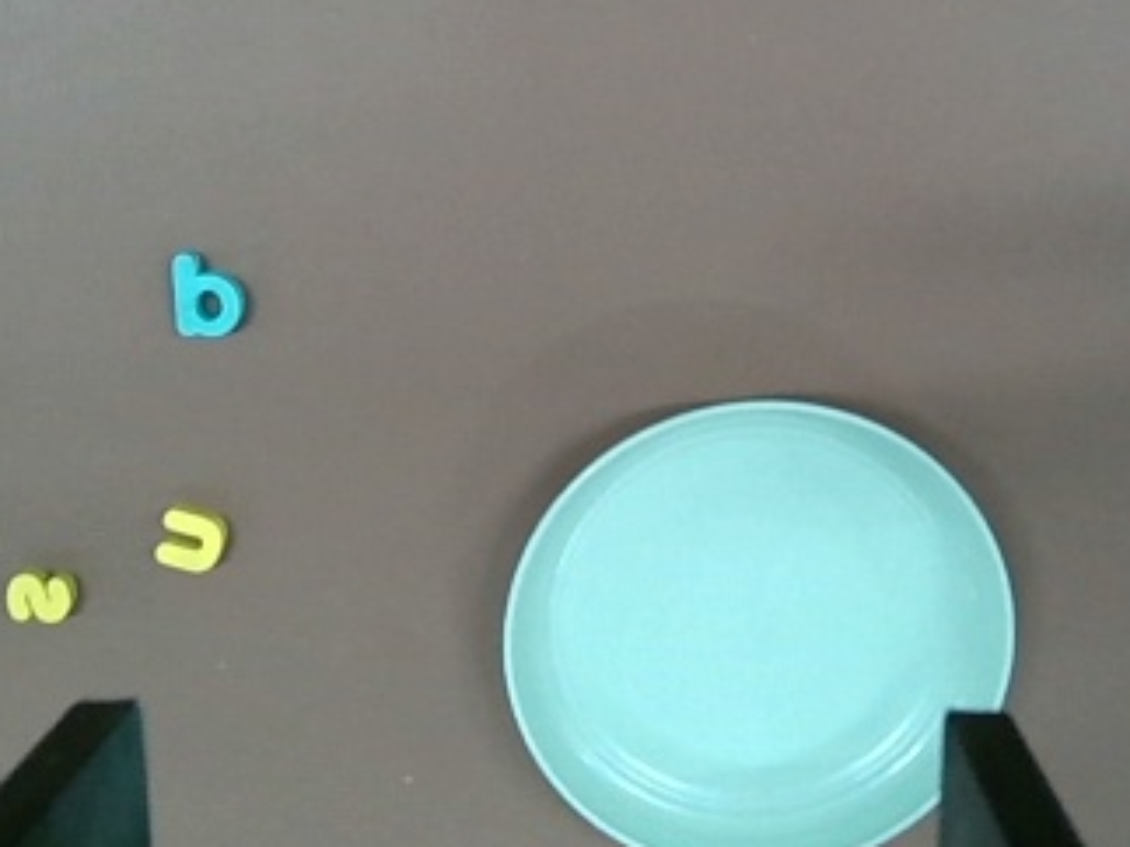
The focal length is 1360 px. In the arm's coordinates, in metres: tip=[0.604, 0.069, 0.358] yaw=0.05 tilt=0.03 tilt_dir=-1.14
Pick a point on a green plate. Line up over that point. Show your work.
Green plate: at (760, 638)
Where the gripper would land: (595, 265)
Error right in the picture ≈ 0.063 m
Error up in the picture ≈ -0.154 m
Picture right, in the arm's axes = (cos(yaw), sin(yaw)) = (cos(0.05), sin(0.05)) = (0.999, 0.050)
Picture up, in the arm's axes = (-sin(yaw), cos(yaw)) = (-0.050, 0.999)
Move = error right × picture right + error up × picture up = 0.063 × (0.999, 0.050) + (-0.154) × (-0.050, 0.999) = (0.071, -0.151) m
Goal = tip + move = (0.604, 0.069) + (0.071, -0.151) = (0.675, -0.082) m
Distance to move = √(0.071² + (-0.151)²) = 0.167 m
Already lined up (within 0.02 m)? 0.167 ≥ 0.02, so no
